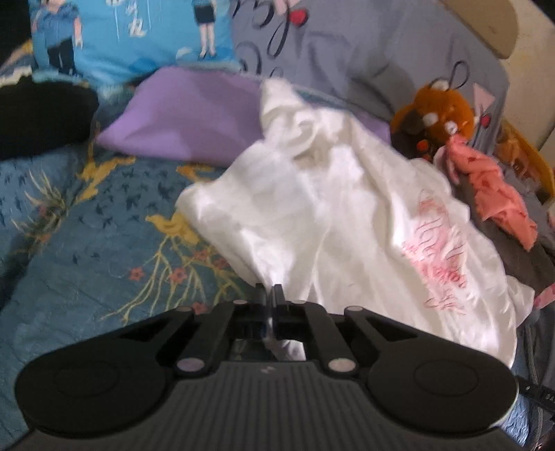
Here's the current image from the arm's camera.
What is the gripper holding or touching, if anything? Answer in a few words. The crumpled white cloth
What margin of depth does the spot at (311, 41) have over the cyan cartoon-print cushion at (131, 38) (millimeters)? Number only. 162
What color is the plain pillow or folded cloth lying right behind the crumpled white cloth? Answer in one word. Purple
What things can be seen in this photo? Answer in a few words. White cloth, patterned blue fabric, pillows, orange plush-like object, black gripper
